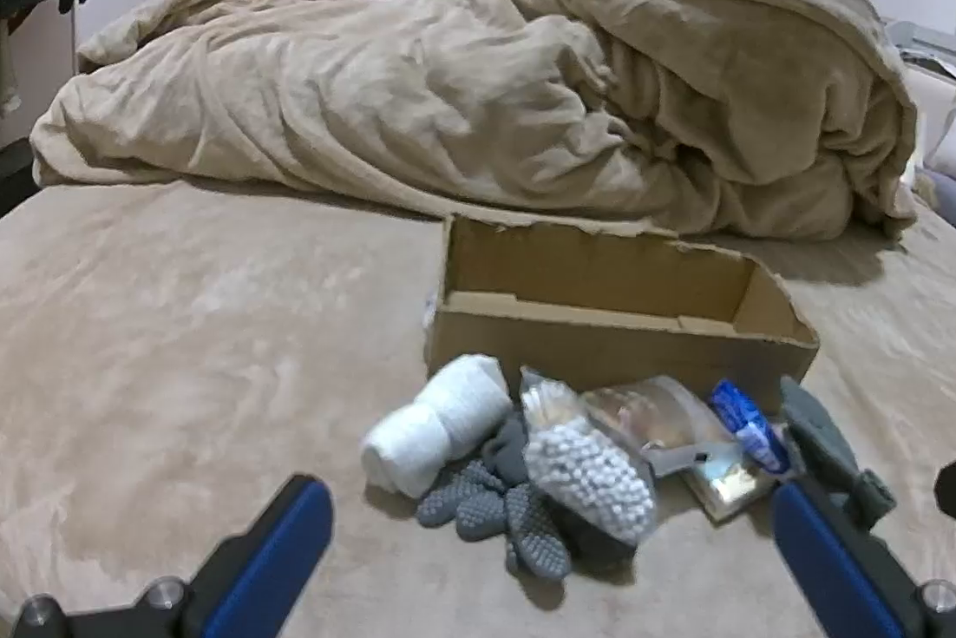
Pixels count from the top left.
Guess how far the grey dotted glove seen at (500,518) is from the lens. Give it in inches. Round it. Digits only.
10
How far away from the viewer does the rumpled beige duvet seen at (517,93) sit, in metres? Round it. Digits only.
0.48
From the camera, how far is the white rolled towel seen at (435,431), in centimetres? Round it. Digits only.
26
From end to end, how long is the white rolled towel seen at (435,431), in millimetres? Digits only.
92
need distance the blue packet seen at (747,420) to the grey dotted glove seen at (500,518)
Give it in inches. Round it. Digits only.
6
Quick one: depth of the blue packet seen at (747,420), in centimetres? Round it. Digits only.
29
